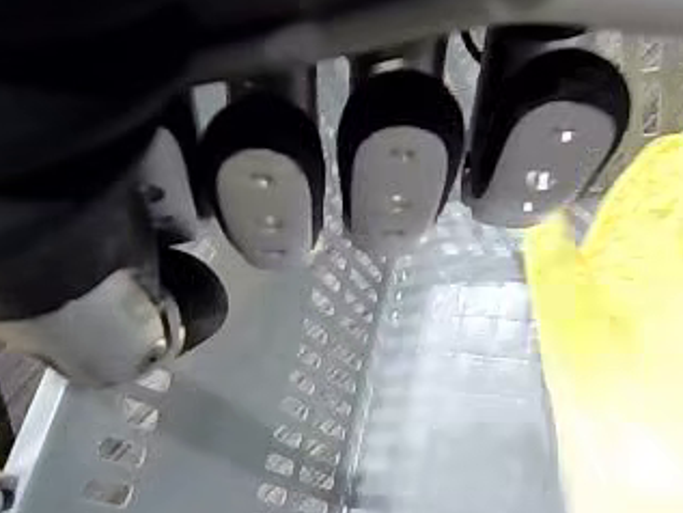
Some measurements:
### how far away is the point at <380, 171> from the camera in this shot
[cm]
That's 9.1 centimeters.

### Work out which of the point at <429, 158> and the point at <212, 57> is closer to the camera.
The point at <212, 57> sits closer.

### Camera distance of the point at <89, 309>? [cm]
About 7.8 centimeters.

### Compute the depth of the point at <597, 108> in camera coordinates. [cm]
8.4 centimeters.

